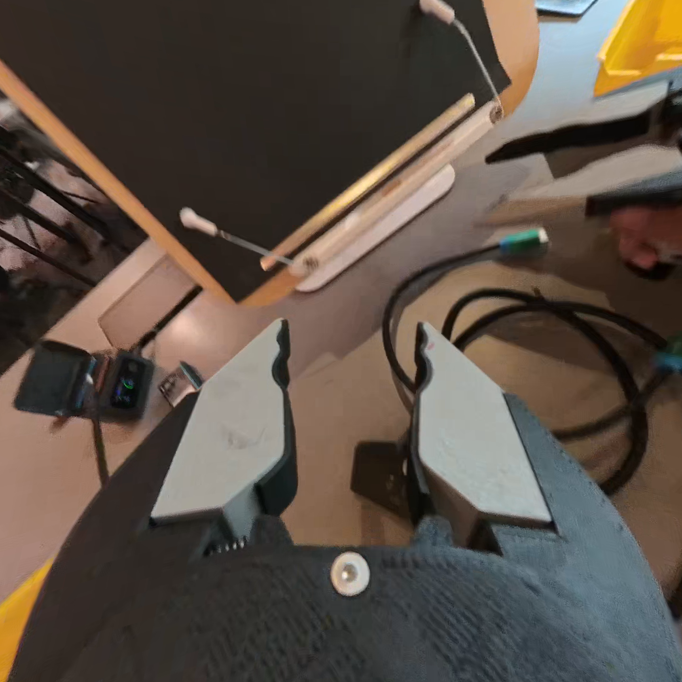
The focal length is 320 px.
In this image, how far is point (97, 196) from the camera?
2245mm

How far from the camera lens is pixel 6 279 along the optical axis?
1847mm

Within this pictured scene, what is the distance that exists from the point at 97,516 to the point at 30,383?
1.218ft

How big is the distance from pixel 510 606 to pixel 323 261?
23.6cm

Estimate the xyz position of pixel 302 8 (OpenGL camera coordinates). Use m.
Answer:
(-0.023, 0.212, -0.212)

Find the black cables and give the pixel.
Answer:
(629, 386)

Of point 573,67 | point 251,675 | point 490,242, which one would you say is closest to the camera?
point 251,675

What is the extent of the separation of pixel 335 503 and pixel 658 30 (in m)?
0.57

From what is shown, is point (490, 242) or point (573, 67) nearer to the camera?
point (490, 242)

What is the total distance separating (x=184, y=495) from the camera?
0.215 ft

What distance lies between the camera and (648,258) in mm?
221

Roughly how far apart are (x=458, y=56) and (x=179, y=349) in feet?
1.29

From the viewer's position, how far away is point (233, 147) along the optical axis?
227 millimetres

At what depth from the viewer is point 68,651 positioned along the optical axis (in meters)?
0.04

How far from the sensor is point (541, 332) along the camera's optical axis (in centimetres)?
26.1

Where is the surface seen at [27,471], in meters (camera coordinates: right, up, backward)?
(-0.376, -0.159, -0.396)

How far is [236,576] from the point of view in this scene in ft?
0.16

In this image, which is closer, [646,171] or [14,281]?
[646,171]
